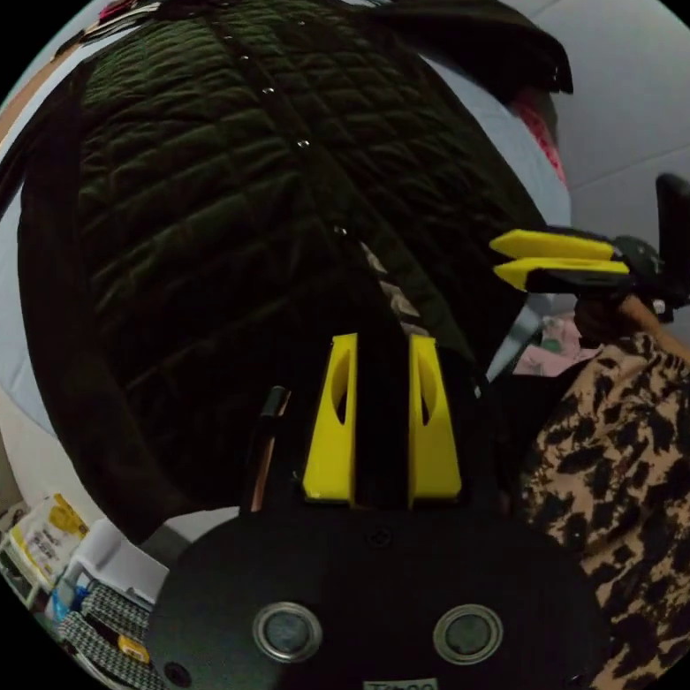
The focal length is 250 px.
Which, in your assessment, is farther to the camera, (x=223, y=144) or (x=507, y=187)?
(x=507, y=187)

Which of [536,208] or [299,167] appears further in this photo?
[536,208]

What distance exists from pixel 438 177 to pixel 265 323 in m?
0.290

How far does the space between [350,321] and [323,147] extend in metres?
0.206

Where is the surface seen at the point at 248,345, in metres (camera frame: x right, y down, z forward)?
(-0.085, 0.001, 0.214)

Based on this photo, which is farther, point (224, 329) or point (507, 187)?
point (507, 187)

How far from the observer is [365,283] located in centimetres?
24.4

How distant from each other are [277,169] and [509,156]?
1.460 ft

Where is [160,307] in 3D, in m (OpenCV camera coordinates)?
(-0.168, -0.033, 0.192)

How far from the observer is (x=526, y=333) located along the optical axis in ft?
1.018

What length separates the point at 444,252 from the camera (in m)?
0.270

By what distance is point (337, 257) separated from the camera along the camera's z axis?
0.237 metres

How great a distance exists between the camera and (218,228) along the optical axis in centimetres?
20.8

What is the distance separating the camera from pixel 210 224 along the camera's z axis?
0.205m

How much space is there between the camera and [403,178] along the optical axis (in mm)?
262

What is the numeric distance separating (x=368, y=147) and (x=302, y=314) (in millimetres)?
227

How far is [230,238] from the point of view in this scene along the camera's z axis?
0.210m

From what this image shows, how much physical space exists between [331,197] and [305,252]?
0.070 m

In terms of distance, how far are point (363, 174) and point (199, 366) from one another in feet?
0.859

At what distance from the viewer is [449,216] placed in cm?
27.6

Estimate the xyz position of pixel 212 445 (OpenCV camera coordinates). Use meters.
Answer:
(-0.123, 0.090, 0.203)
